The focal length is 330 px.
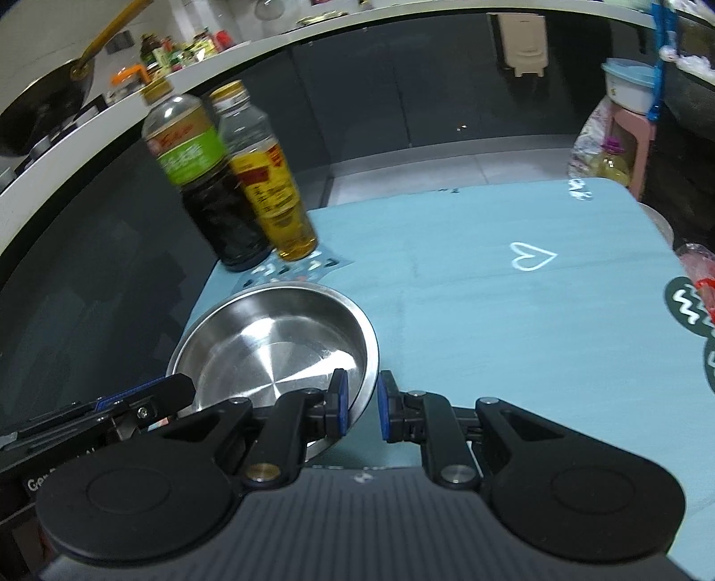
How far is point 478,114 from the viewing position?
4.074ft

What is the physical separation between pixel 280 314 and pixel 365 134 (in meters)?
1.394

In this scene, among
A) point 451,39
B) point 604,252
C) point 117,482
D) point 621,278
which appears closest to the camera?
point 117,482

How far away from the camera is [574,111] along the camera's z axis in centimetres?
111.7

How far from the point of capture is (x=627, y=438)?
0.167 meters

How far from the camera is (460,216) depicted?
0.370 m

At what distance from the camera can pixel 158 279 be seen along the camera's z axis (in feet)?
1.514

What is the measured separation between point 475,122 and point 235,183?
1310 mm

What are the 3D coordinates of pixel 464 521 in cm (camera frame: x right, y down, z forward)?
(1.7, 3.6, 4.3)

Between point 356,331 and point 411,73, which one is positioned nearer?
point 356,331

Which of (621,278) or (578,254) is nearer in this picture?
(621,278)

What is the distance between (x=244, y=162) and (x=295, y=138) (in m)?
0.950

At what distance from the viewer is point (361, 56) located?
1.097 metres

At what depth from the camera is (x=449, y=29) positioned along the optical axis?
967mm

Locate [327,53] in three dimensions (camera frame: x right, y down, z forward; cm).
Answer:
(-13.4, -99.6, 109.4)

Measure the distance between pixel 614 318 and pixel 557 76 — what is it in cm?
139.3

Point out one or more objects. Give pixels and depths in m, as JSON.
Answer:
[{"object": "tablecloth", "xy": [514, 313], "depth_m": 0.268}]

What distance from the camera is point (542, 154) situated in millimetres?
1313
